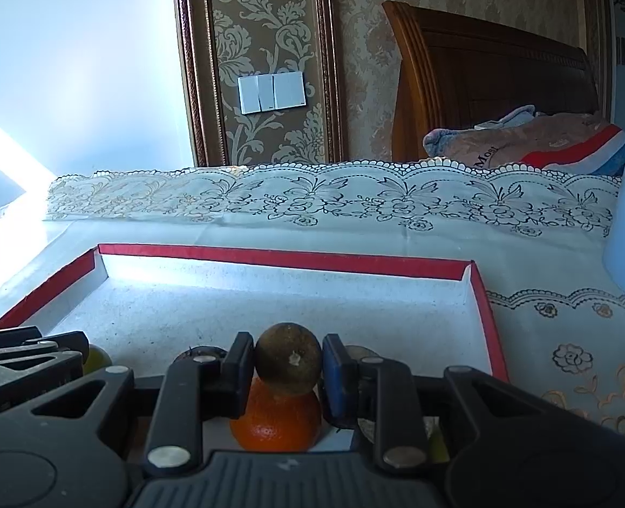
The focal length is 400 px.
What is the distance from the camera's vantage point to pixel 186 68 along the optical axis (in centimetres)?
77.5

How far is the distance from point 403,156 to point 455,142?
20.0 cm

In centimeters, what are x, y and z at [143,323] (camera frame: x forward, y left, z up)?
(27.9, 12.5, -5.2)

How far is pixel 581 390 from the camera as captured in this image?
0.190 m

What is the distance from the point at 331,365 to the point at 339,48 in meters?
1.058

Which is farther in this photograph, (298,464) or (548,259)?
(548,259)

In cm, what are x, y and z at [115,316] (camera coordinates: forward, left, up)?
(28.5, 15.3, -5.0)

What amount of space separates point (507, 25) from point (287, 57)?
3.867 feet

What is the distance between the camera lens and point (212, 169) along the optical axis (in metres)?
0.616

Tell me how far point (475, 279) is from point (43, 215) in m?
0.584

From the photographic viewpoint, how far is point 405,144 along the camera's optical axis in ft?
3.891

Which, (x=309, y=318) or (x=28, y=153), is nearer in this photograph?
(x=309, y=318)

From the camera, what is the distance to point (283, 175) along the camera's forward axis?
57.5 centimetres

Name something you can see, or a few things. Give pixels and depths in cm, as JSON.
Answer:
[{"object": "brown-green round fruit", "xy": [289, 358], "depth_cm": 13.3}, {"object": "wooden headboard", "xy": [488, 80], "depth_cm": 125.5}, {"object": "orange", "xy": [276, 420], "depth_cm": 16.5}]

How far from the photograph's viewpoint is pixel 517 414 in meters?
0.071

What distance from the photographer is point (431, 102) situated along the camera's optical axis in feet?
3.595

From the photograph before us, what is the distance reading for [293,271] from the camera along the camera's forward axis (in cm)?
29.6

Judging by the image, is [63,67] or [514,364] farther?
[63,67]
